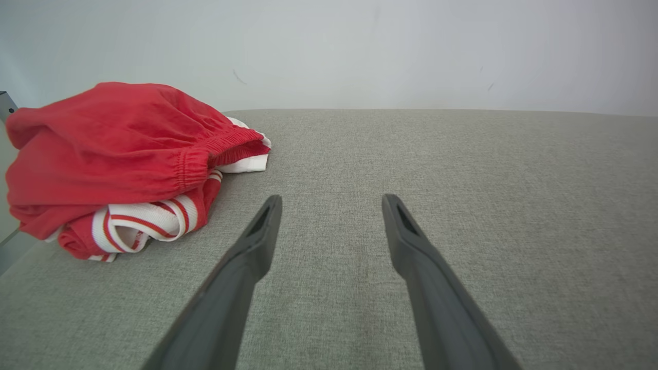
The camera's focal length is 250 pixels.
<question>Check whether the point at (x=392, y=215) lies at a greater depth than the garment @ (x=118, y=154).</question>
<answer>no</answer>
